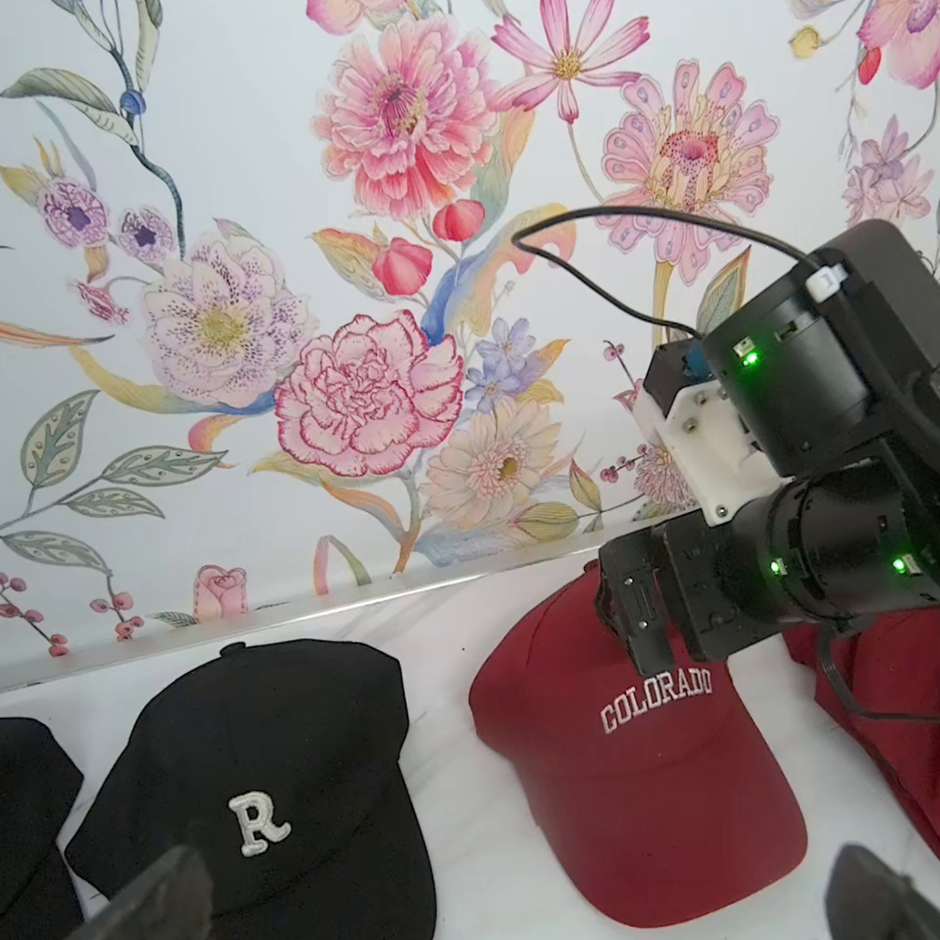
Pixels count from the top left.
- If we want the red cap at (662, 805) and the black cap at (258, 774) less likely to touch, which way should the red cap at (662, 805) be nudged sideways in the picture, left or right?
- Right
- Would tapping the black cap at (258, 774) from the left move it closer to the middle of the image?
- Yes
